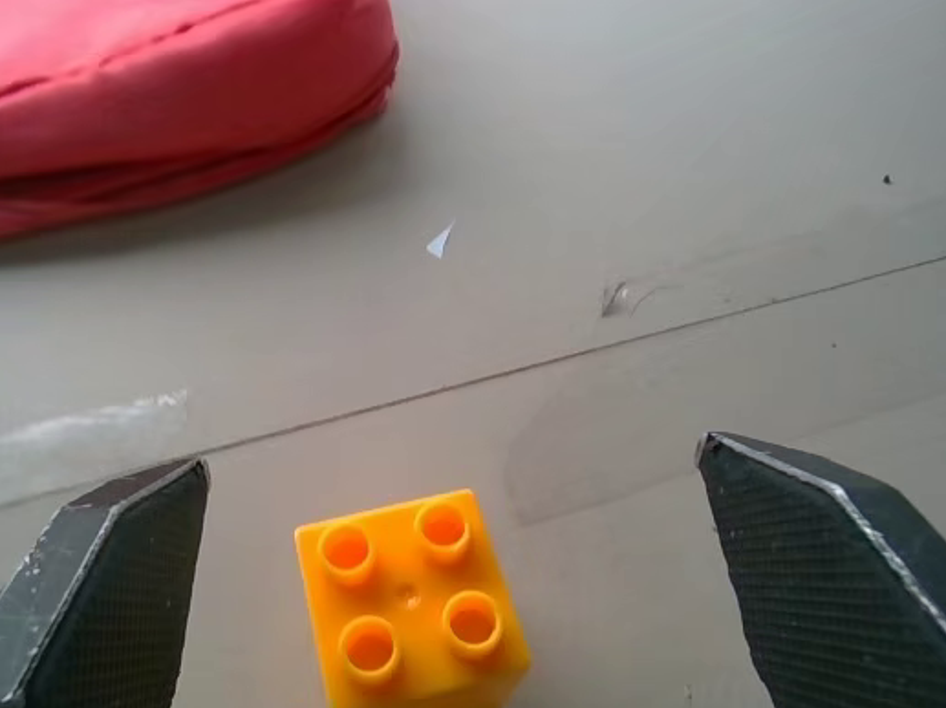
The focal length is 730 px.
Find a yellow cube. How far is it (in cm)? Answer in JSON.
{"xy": [408, 617], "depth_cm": 11.8}
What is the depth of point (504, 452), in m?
0.183
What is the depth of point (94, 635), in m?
0.065
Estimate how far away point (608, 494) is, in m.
0.175
